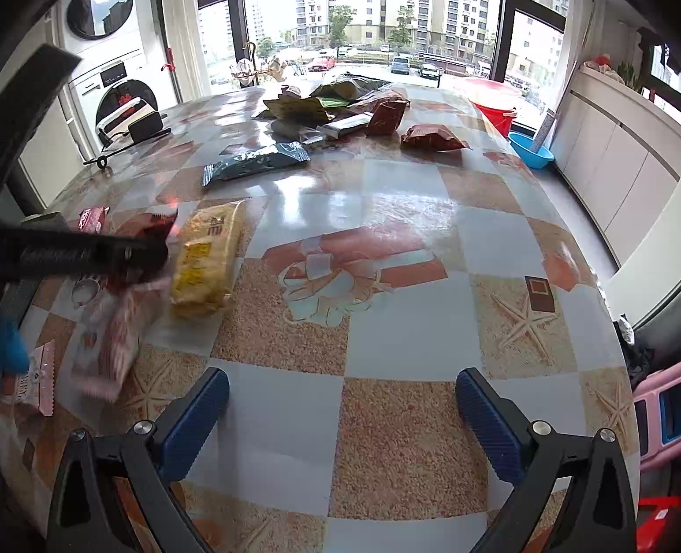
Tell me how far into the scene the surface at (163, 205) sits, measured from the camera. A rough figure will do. 20 cm
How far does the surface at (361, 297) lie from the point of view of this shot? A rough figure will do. 14 cm
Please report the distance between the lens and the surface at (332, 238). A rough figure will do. 16 cm
